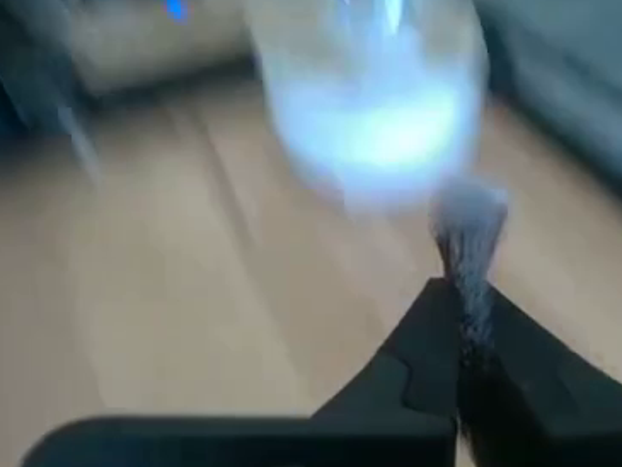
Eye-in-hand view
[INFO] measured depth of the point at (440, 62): 35 centimeters
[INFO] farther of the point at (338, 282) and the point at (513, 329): the point at (338, 282)
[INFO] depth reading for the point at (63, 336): 32 centimeters
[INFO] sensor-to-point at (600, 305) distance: 31 centimeters
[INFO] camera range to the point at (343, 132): 37 centimeters
